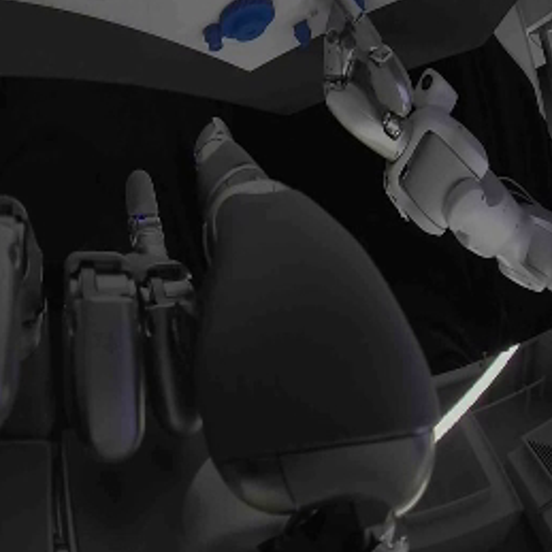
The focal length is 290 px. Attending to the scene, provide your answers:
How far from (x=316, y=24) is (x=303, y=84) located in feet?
0.894

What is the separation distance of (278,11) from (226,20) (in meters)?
0.072

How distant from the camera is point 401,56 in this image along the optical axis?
1.765 feet

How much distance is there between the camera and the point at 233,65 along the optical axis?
1.266 ft

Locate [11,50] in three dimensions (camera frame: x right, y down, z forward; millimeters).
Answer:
(-228, -158, 144)

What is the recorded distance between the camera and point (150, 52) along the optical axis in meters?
0.263

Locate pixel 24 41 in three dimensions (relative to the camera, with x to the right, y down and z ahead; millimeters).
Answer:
(-213, -162, 146)

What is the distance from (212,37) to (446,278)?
1254 mm

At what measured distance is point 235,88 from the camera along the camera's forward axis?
0.494m

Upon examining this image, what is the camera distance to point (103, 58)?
23.3cm

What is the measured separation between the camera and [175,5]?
201mm

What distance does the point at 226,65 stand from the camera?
37.8 cm

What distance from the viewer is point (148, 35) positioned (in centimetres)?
23.1

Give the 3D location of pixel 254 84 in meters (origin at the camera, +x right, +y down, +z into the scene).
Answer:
(-0.031, -0.296, 0.502)

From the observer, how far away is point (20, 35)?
0.445ft
